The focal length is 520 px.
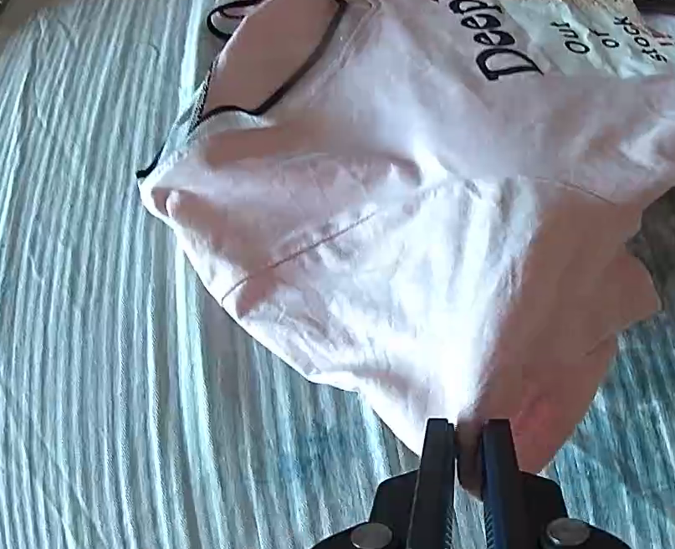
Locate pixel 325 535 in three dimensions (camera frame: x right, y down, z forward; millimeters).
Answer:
(-9, 100, 184)

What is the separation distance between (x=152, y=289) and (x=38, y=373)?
7.6 centimetres

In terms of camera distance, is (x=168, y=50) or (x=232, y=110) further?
(x=168, y=50)

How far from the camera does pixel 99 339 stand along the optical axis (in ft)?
0.751

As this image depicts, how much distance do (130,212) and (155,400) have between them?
0.323ft

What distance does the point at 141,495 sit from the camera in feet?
0.650

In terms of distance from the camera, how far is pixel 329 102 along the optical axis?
0.850 feet

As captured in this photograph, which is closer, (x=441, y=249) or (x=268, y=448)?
(x=441, y=249)

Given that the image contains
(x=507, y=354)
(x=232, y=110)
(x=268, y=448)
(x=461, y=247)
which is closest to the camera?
(x=507, y=354)

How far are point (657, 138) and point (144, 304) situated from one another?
264 millimetres

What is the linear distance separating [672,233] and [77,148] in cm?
33.7

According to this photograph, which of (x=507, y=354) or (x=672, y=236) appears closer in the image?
(x=507, y=354)

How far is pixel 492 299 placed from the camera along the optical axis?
0.141 metres

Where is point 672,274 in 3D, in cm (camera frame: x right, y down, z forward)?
(15.9, -0.2, 21.0)

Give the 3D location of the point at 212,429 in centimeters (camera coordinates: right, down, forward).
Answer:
(-5.4, 6.3, 20.6)

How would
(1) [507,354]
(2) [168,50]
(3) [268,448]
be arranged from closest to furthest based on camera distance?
(1) [507,354], (3) [268,448], (2) [168,50]

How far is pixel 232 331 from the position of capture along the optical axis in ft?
0.730

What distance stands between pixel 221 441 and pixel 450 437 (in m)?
0.122

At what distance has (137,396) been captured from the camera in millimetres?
216

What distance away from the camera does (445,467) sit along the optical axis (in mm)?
98

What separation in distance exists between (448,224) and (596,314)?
0.191 ft

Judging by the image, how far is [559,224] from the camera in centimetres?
15.0

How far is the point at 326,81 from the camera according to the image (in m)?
0.269
